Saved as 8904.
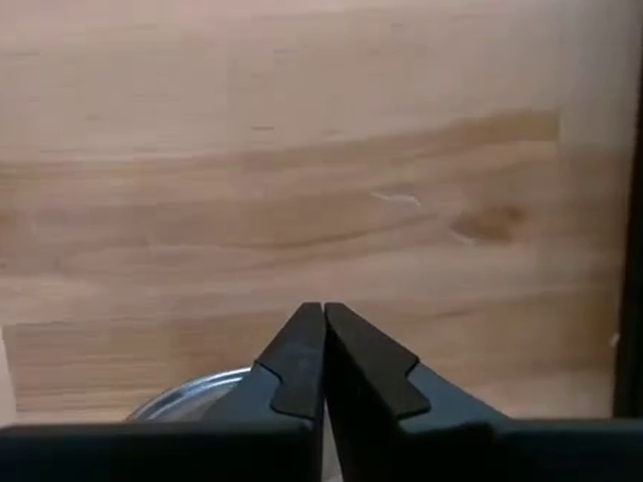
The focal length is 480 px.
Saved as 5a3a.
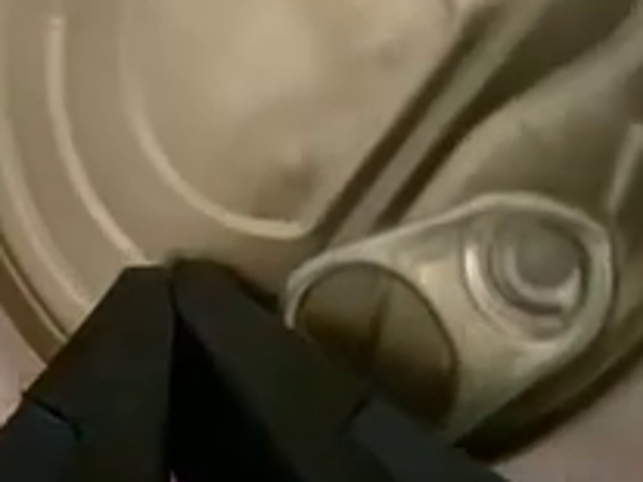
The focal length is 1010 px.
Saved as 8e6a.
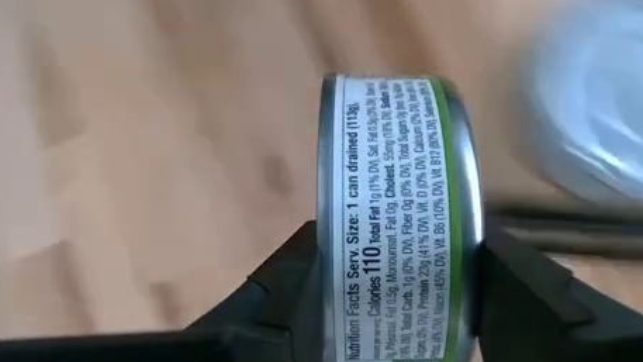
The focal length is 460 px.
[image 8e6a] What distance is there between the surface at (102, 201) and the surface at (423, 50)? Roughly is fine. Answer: Around 0.27 meters.
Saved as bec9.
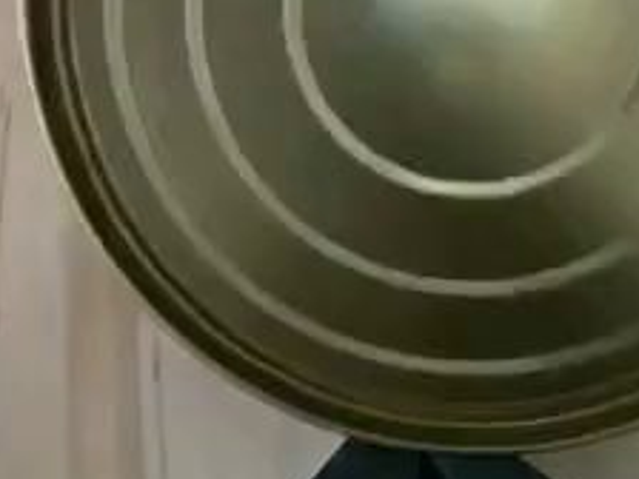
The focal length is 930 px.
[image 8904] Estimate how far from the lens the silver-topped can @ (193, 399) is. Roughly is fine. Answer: Around 0.16 meters.
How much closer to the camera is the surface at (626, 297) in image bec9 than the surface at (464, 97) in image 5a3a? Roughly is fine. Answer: 0.02 meters.
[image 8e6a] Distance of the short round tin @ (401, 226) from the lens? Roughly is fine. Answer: Around 0.09 meters.
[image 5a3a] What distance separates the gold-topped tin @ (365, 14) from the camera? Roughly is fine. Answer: Around 0.10 meters.
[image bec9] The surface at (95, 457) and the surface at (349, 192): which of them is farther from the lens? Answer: The surface at (95, 457).
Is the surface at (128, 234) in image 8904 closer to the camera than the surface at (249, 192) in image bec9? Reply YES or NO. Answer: NO.
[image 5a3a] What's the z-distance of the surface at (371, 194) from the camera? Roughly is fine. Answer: Around 0.11 meters.
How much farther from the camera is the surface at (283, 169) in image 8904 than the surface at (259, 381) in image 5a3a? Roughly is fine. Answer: 0.07 meters.
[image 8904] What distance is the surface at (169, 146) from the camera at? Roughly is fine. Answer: Around 0.14 meters.
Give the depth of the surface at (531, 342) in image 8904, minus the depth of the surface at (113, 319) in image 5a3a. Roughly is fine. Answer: 0.08 meters.
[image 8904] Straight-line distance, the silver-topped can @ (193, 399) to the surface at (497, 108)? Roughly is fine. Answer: Around 0.13 meters.
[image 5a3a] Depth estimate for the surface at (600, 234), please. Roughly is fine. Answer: Around 0.11 meters.
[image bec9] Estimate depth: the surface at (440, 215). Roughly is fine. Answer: Around 0.09 meters.
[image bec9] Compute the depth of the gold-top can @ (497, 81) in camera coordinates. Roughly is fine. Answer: Around 0.09 meters.
